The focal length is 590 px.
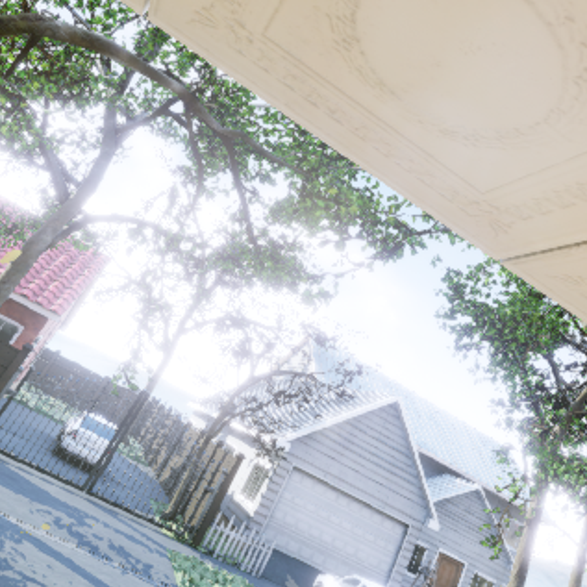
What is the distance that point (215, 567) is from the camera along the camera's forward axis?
58.1 ft

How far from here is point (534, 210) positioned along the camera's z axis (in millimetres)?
1154

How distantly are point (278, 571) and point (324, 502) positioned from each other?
2.74 metres

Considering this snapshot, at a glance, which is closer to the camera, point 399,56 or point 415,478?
point 399,56

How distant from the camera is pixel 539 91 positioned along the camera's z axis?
84 cm

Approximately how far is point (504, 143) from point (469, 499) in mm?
30960

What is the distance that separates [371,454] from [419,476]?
2087 mm

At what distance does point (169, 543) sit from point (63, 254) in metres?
13.4

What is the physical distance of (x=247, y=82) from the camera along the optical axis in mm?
1261

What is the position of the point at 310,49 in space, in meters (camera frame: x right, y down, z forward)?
(0.03, -0.45, 1.04)

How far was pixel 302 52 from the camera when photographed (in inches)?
41.7

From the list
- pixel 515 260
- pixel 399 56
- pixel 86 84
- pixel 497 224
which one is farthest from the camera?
pixel 86 84

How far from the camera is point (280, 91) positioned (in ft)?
4.02

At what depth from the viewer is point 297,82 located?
1.16m

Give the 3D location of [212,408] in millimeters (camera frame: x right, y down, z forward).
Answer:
(-3943, 5582, 33220)

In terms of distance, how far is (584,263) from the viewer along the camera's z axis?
4.10ft

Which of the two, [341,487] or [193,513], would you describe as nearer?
[193,513]

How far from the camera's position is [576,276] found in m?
1.32

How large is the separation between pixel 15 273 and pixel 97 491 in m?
6.55

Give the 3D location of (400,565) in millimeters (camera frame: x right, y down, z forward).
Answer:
(3989, 9306, 22536)

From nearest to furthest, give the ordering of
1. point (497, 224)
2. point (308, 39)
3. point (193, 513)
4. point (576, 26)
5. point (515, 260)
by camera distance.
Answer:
point (576, 26) → point (308, 39) → point (497, 224) → point (515, 260) → point (193, 513)

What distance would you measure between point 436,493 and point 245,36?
30227mm

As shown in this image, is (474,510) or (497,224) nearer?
(497,224)
